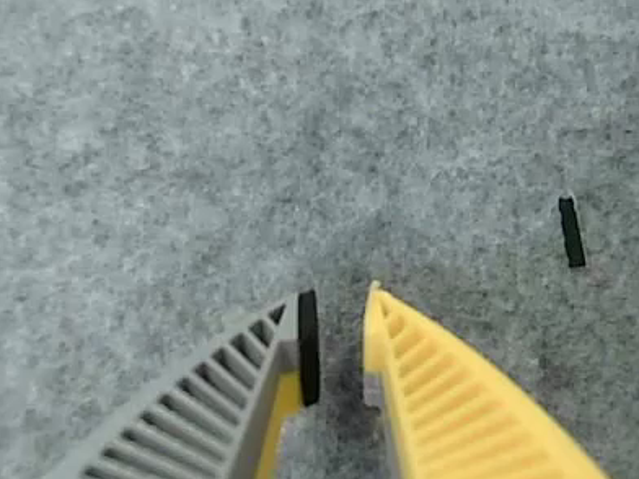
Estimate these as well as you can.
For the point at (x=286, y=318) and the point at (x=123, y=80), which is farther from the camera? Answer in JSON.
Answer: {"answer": "point at (x=123, y=80)"}
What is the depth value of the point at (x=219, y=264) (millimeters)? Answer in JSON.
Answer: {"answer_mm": 134}
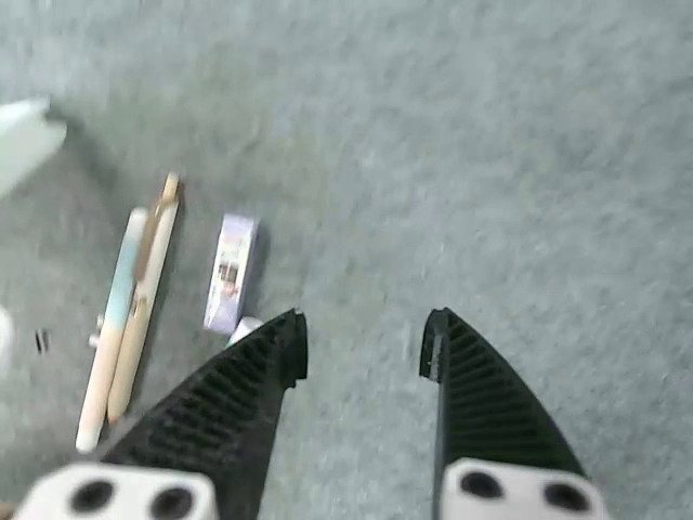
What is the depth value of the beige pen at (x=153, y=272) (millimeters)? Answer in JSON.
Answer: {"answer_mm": 254}
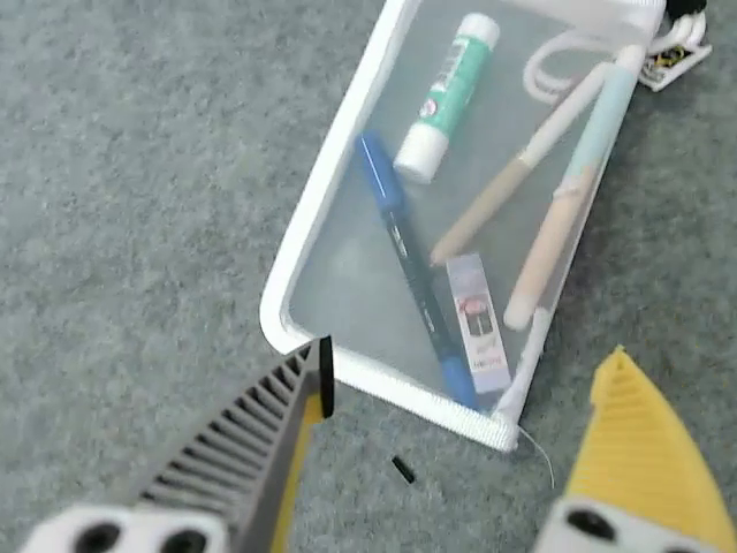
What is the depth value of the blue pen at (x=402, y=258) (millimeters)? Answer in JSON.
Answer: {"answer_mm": 249}
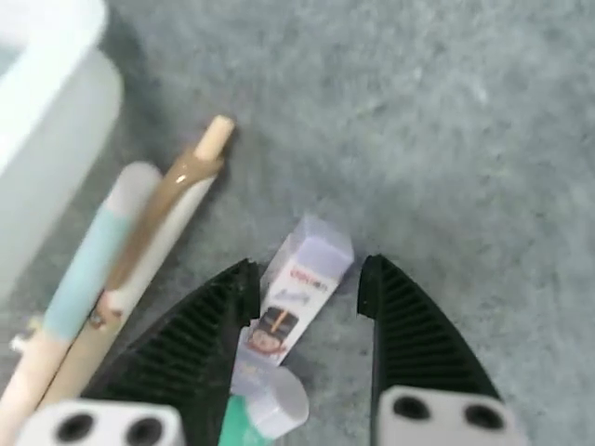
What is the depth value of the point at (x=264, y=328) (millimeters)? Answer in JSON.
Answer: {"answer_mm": 121}
